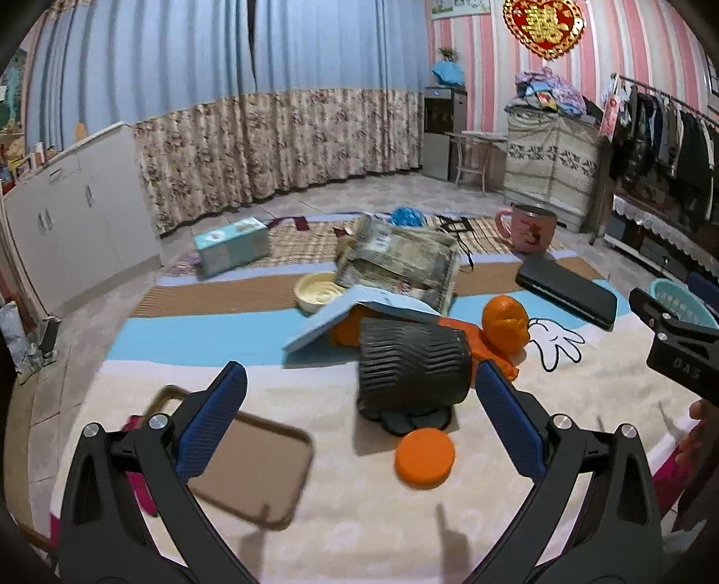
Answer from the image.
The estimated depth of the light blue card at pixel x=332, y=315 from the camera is 235 millimetres.
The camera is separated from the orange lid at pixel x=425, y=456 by 153 millimetres.
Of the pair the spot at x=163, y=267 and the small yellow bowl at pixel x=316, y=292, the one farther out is the spot at x=163, y=267.
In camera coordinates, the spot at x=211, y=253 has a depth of 352 millimetres.
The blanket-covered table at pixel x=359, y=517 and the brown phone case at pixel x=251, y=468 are 80 millimetres apart.
